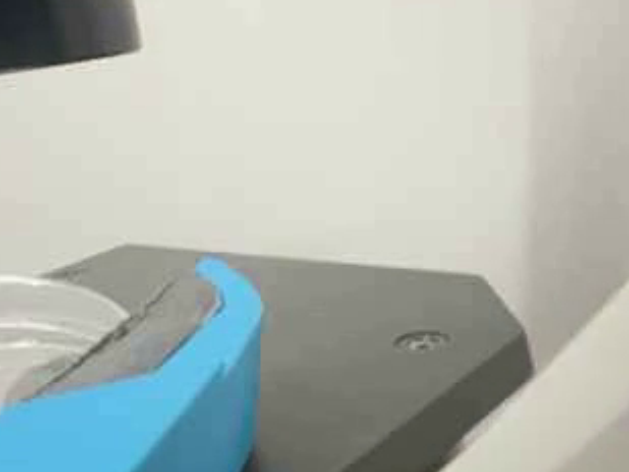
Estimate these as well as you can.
(1) Compared with the spot at pixel (x=196, y=159), is the spot at pixel (x=573, y=37) farther from the camera? Yes or no?
Solution: no
(2) what is distance of the spot at pixel (x=265, y=173) to the camera
No need to be exact.
Solution: 14 inches
(3) What's the distance to the spot at pixel (x=448, y=108) from the camera position? No need to be exact.
Solution: 12 inches
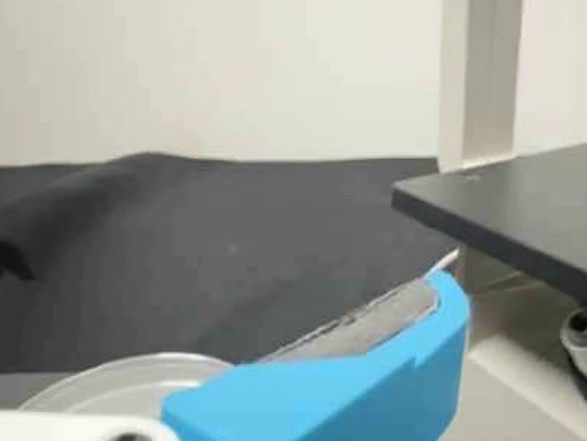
(4) Compared with the spot at pixel (x=59, y=123), is the petri dish located at (x=112, y=381) farther from the camera? Yes or no?
Solution: no
(5) what is distance of the microscope stage located at (x=565, y=224) to the camera
No need to be exact.
Solution: 10 inches
(6) What's the distance to the spot at pixel (x=331, y=168) from the camera position? No need to be exact.
Solution: 41 inches
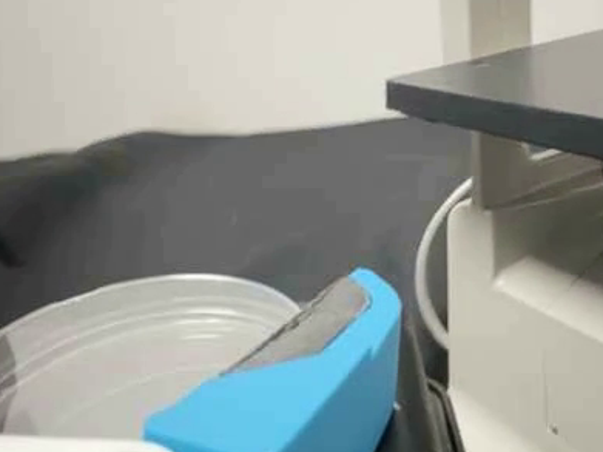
(7) Compared with the spot at pixel (x=563, y=420), is the spot at pixel (x=276, y=172) farther from the camera? Yes or no?
Solution: yes
(8) what is distance of the spot at pixel (x=480, y=23) to the camera
No need to be exact.
Solution: 12 inches
(9) What's the distance to the spot at pixel (x=522, y=375) from the camera position? No need to be exact.
Solution: 11 inches
